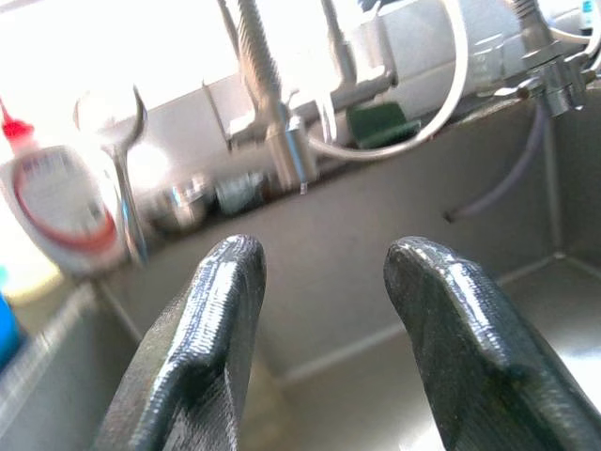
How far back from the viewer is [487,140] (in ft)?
1.396

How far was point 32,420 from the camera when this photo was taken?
0.243 m

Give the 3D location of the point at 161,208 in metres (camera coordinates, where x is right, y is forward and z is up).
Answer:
(-0.151, 0.398, 0.019)

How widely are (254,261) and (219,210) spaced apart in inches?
12.67

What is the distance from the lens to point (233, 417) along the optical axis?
0.221 ft

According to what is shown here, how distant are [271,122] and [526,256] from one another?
43.0 cm

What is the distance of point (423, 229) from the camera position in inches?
17.62

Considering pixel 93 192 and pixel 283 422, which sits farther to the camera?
pixel 283 422

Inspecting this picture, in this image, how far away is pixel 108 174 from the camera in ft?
1.239

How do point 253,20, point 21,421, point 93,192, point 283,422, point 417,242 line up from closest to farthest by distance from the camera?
point 417,242, point 253,20, point 21,421, point 93,192, point 283,422

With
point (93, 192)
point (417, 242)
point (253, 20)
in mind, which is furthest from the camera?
point (93, 192)

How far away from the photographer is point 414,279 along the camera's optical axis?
0.286 ft

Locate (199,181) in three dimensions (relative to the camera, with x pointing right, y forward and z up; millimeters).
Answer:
(-117, 421, 50)

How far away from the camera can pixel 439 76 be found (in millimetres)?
450

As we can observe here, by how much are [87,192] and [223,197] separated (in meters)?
0.130

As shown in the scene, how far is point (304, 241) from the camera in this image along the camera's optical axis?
420 mm

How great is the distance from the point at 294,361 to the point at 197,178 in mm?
253

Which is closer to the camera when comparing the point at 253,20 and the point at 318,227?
the point at 253,20

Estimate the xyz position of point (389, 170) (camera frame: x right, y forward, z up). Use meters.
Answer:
(0.095, 0.415, 0.061)

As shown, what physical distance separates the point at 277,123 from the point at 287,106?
12 millimetres

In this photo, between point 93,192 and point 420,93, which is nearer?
point 93,192

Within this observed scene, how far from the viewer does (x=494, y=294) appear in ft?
0.216

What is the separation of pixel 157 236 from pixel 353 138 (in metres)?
0.242
